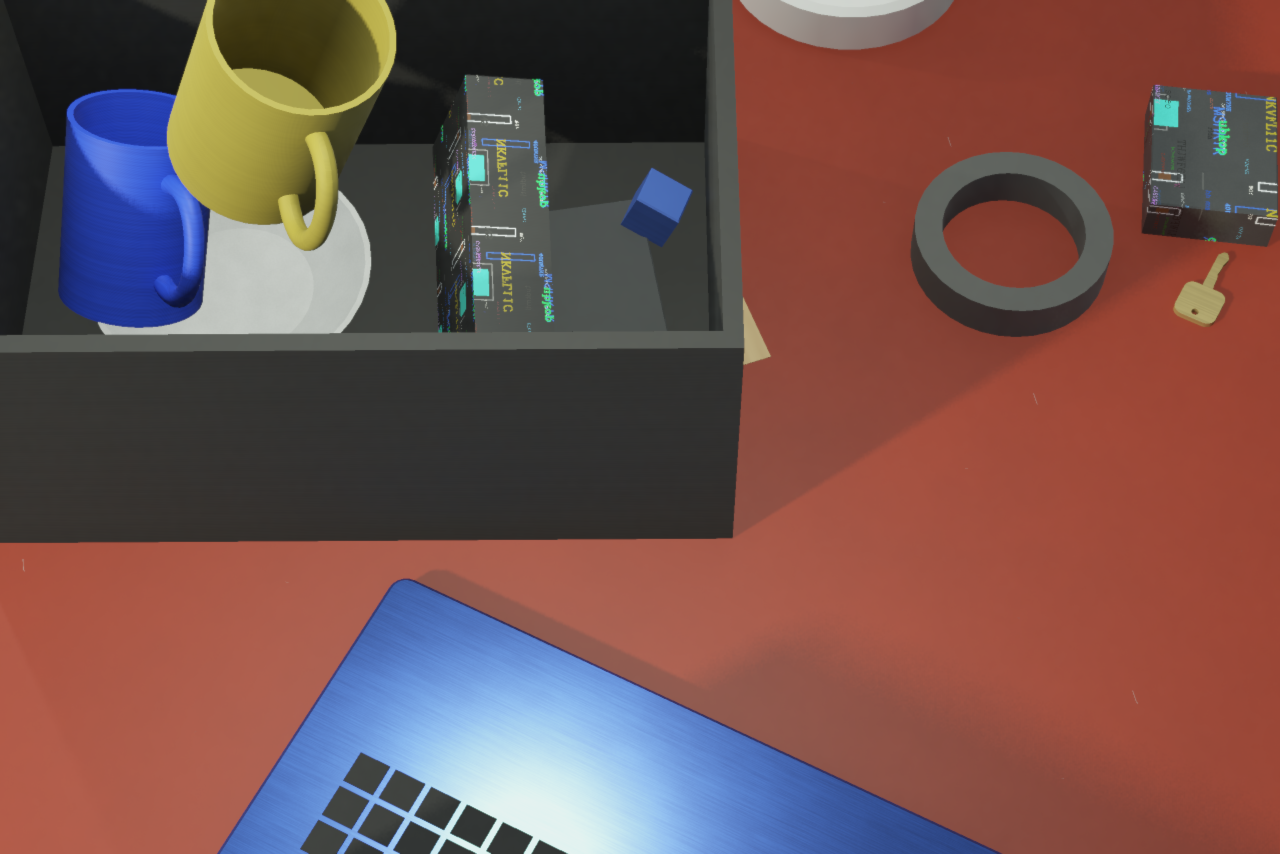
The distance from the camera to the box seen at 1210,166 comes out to 1266 millimeters.
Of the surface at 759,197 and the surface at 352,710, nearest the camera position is the surface at 352,710.
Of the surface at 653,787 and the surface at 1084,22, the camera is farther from the surface at 1084,22.
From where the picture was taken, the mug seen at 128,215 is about 1151 millimeters away.
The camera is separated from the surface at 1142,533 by 1178 millimeters.
